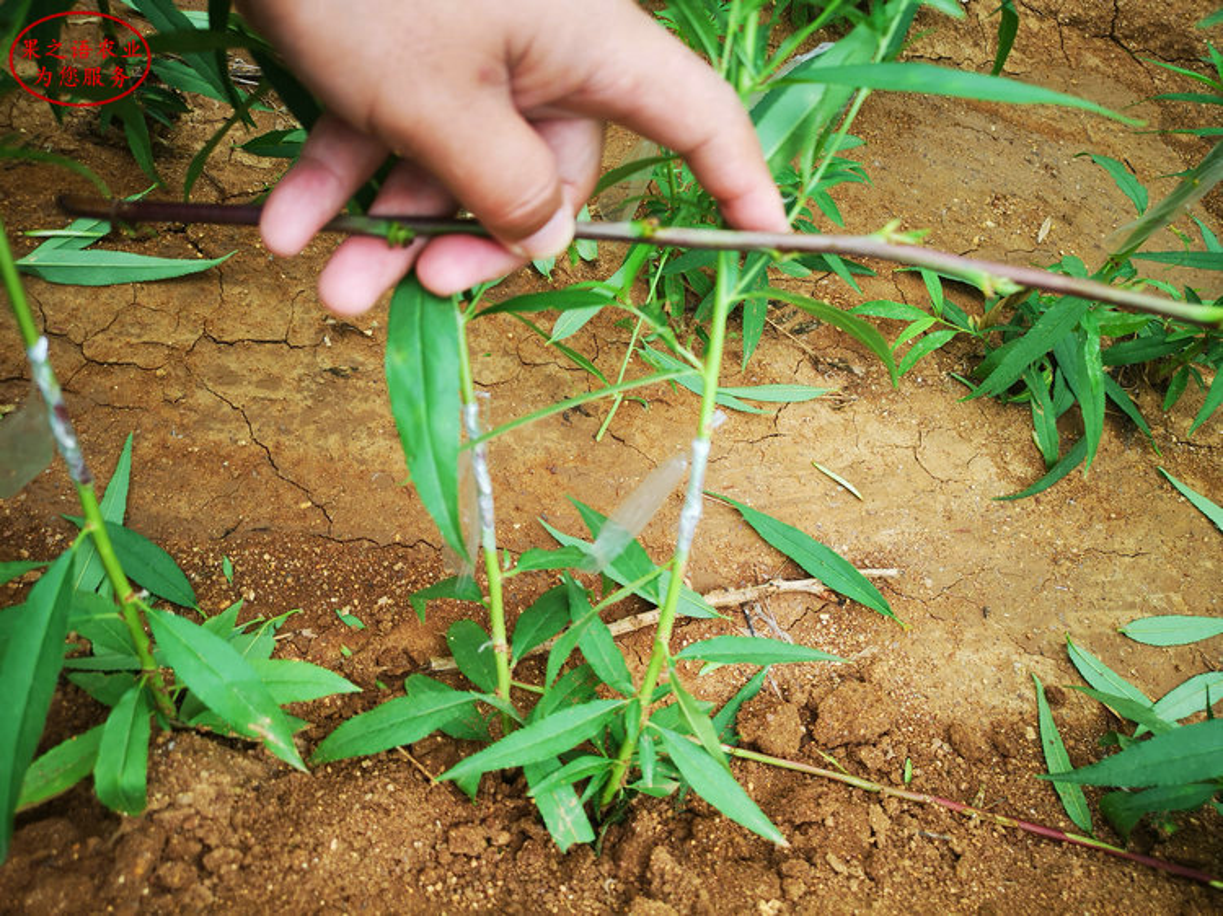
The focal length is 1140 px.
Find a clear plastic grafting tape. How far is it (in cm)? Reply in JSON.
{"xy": [57, 413], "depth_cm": 38.4}
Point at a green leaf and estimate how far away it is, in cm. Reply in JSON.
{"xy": [943, 85], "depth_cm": 36.4}
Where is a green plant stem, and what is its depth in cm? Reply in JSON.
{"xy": [685, 517], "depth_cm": 43.3}
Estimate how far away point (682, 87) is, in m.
0.395
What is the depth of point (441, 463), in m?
0.375
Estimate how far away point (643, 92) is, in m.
0.402
